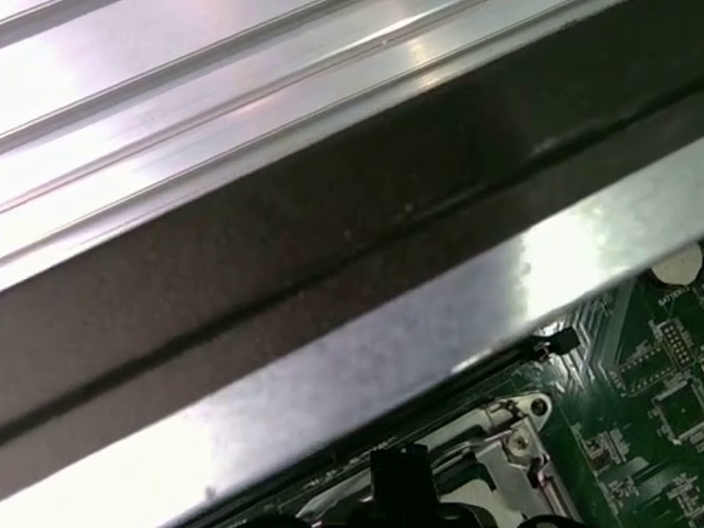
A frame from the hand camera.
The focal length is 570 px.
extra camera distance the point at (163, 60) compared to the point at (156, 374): 0.177m
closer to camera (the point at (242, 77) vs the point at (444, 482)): the point at (444, 482)
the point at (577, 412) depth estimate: 0.190m
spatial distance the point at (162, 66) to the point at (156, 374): 0.203m
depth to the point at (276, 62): 0.218m
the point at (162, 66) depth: 0.214m
